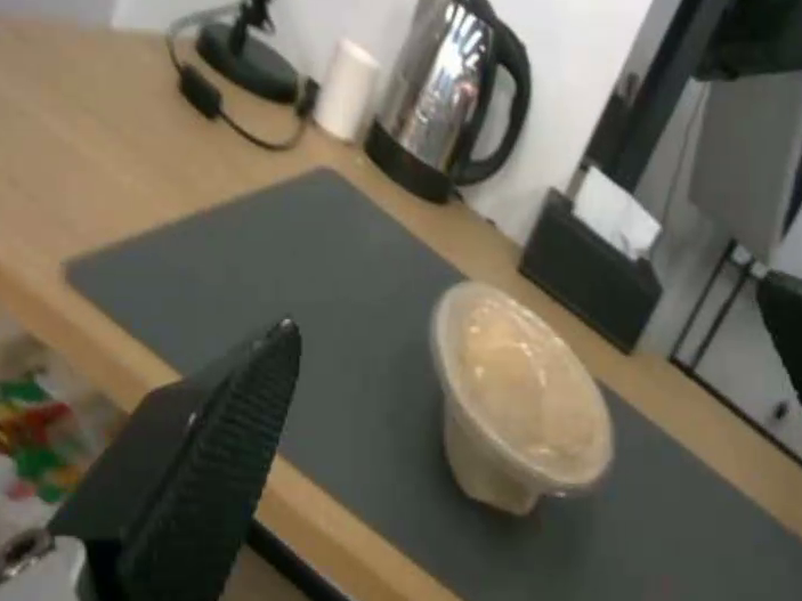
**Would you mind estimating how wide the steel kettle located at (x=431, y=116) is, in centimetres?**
20.0 cm.

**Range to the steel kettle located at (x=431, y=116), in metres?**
0.785 m.

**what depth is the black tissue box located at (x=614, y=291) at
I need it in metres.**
0.809 m.

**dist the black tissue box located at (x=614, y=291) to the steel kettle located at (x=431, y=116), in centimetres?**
32.3 cm.

